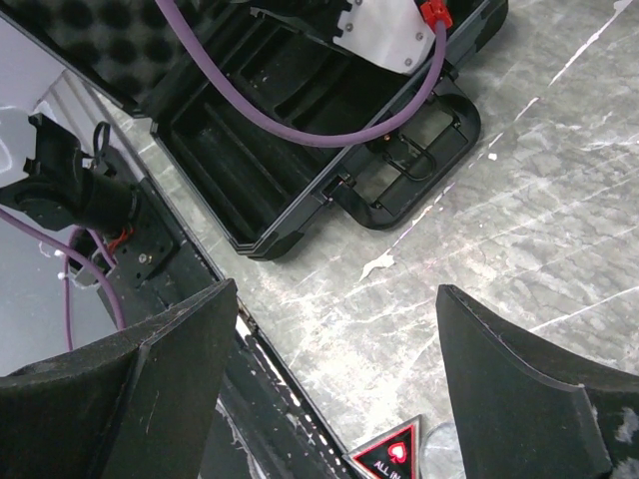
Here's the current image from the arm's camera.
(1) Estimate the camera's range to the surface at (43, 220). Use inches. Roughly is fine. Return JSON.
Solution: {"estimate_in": 17}
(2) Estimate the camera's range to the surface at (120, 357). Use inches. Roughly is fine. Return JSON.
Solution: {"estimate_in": 3}
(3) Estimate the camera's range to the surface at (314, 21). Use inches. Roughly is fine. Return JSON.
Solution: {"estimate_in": 13}
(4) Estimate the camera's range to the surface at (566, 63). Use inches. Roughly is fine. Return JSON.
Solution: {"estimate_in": 14}
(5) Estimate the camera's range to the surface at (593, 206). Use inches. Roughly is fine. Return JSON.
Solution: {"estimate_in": 12}
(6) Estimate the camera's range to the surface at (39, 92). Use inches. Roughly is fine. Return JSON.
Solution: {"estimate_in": 27}
